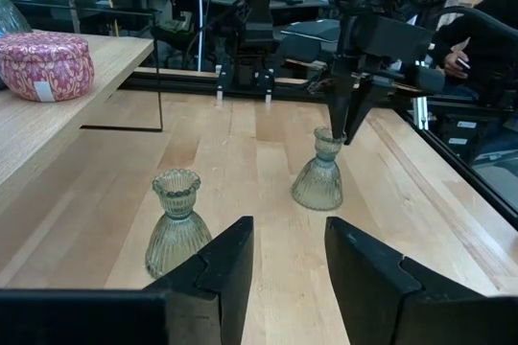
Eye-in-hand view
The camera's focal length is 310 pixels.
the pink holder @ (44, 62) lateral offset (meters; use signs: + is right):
-0.16
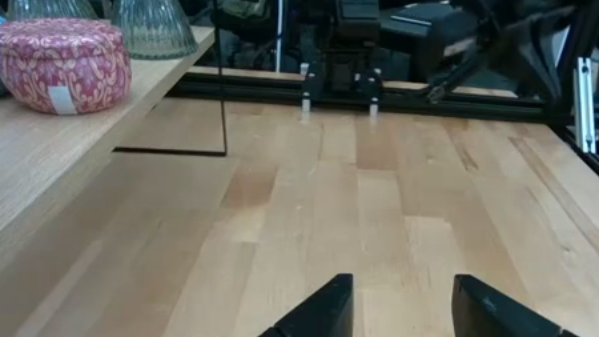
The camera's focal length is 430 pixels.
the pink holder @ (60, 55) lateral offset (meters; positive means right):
-0.17
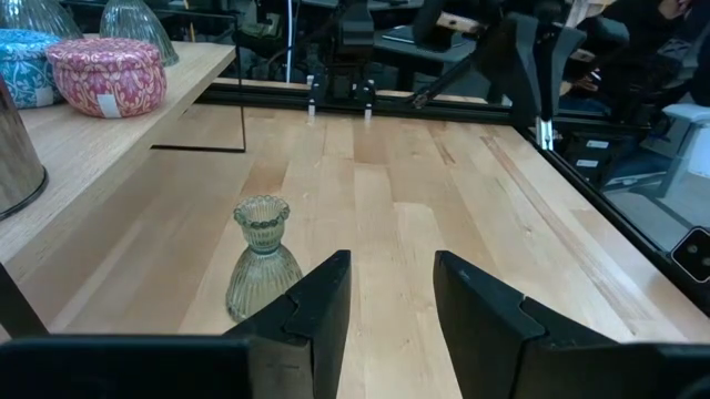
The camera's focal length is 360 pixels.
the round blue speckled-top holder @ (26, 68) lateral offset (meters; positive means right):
-0.22
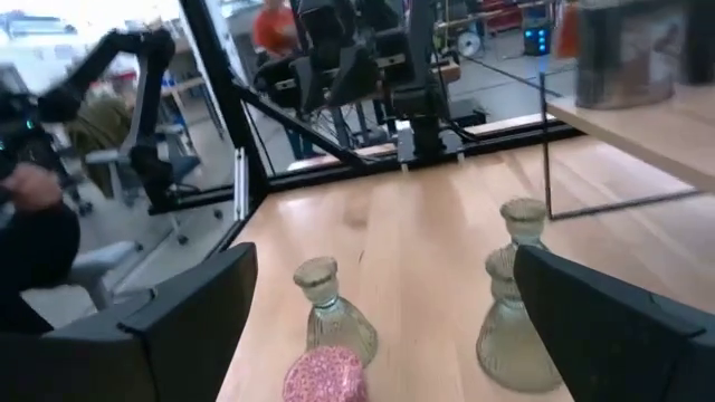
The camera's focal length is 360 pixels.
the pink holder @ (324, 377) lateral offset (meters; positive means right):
-0.03
